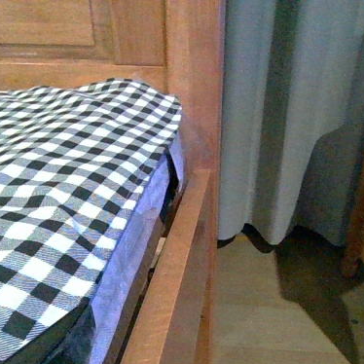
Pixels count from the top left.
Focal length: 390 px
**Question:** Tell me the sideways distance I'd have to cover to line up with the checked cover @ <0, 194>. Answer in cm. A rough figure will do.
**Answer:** left by 13 cm

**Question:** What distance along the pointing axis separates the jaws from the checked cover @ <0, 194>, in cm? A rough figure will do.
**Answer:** 13 cm

